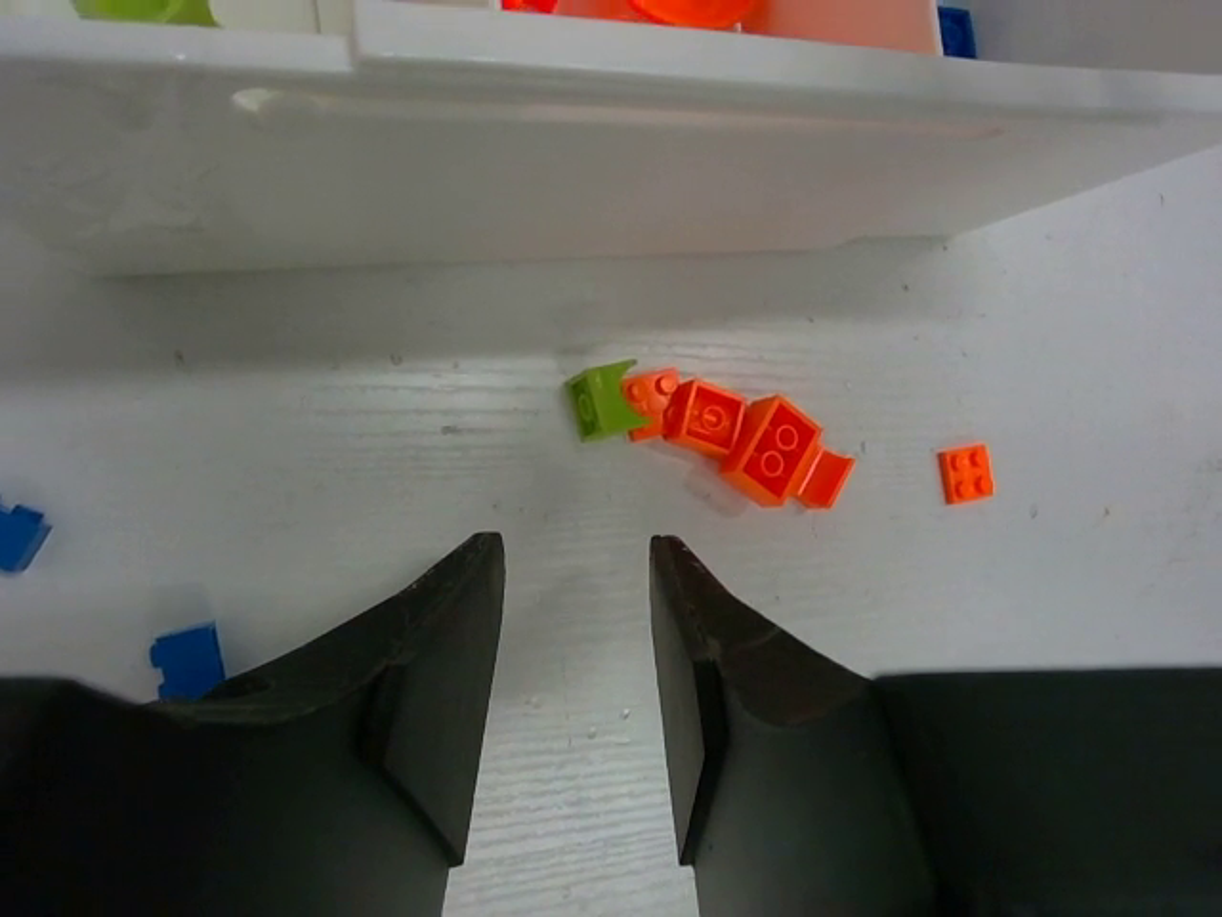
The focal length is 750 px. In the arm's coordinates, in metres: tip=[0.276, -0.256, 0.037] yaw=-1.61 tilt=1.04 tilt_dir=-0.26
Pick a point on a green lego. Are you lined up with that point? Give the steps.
Green lego: at (600, 402)
Going straight down, the gripper lands at: (545, 550)
Error right in the picture ≈ 0.010 m
Error up in the picture ≈ 0.034 m
Picture right, in the arm's axes = (cos(yaw), sin(yaw)) = (cos(-1.61), sin(-1.61)) = (-0.039, -0.999)
Picture up, in the arm's axes = (-sin(yaw), cos(yaw)) = (0.999, -0.039)
Move = error right · picture right + error up · picture up = 0.010 · (-0.039, -0.999) + 0.034 · (0.999, -0.039) = (0.034, -0.011) m
New position = tip + move = (0.276, -0.256) + (0.034, -0.011) = (0.310, -0.267) m
Distance to move = √(0.034² + (-0.011)²) = 0.036 m
Lined up (within 0.02 m)? 0.036 ≥ 0.02, so no
